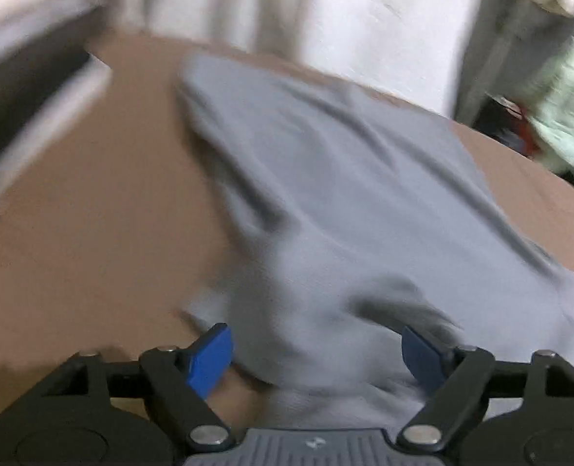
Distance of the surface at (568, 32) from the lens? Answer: 70.5 cm
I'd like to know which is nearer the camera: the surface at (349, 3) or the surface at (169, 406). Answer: the surface at (169, 406)
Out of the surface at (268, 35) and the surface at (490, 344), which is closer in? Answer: the surface at (490, 344)
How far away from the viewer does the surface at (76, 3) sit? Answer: 26.2 cm
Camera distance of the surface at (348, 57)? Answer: 80.2 cm
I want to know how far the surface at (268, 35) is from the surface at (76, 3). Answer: 63.0 cm
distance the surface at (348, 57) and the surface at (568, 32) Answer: 69.7 cm
